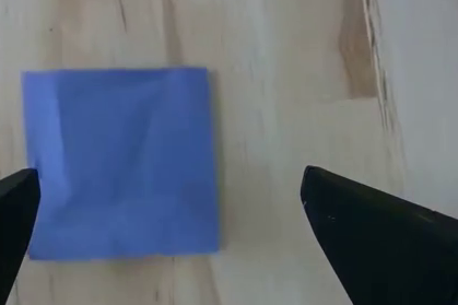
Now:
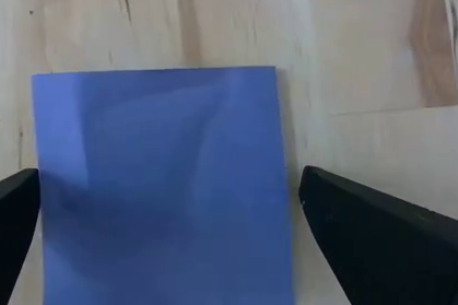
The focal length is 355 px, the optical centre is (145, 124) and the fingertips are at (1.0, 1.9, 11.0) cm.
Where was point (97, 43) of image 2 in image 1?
[103, 52]
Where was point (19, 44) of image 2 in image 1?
[42, 54]
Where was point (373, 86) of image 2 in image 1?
[311, 83]
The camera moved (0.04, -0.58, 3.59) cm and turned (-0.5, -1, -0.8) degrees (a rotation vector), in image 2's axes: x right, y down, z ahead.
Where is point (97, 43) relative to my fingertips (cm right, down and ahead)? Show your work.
Match in image 1: (103, 52)
Lens distortion: small
Corrected for the turn = (103, 52) rotated by (0.5, 1, 0.8) degrees = (110, 48)
Parallax in x = 110 - 97 = 13 px
Pixels from centre = 110 - 145 = -35 px
Depth = (focal length * move right - pixels from centre * move ahead) / parallax = (355 * 0.04 - (-35) * 3.59) / 13 = (14.2 - (-125.65)) / 13 = 139.85 / 13 = 10.8 cm
Right of the camera = (x - centre x) * depth / focal length = (97 - 145) * 10.8 / 355 = -1.5 cm
Down from the camera = (y - centre y) * depth / focal length = (43 - 124) * 10.8 / 355 = -2.5 cm
Offset = (right, down, depth) - fingertips = (-1.5, -2.5, 10.8) - (1.0, 1.9, 11.0) = (-2.5, -4.4, -0.2) cm
Between the fingers? no
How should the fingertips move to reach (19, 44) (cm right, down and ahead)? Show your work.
Match in image 1: (42, 54)
Lens distortion: small
Corrected for the turn = (42, 54) rotated by (0.5, 1, 0.8) degrees = (50, 50)
Parallax in x = 50 - 19 = 31 px
Pixels from centre = 50 - 145 = -95 px
Depth = (focal length * move right - pixels from centre * move ahead) / parallax = (355 * 0.04 - (-95) * 3.59) / 31 = (14.2 - (-341.05)) / 31 = 355.25 / 31 = 11.5 cm
Right of the camera = (x - centre x) * depth / focal length = (19 - 145) * 11.5 / 355 = -4.1 cm
Down from the camera = (y - centre y) * depth / focal length = (44 - 124) * 11.5 / 355 = -2.6 cm
Offset = (right, down, depth) - fingertips = (-4.1, -2.6, 11.5) - (1.0, 1.9, 11.0) = (-5.1, -4.5, 0.5) cm
Between the fingers? no
